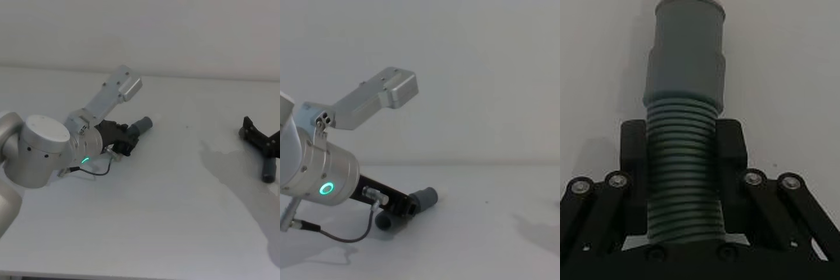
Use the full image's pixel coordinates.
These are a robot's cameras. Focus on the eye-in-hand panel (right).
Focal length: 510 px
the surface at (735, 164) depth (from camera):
15 cm
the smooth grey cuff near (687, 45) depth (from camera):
16 cm
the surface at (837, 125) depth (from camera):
18 cm
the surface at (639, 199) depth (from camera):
14 cm
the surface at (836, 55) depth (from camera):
19 cm
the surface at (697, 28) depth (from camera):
17 cm
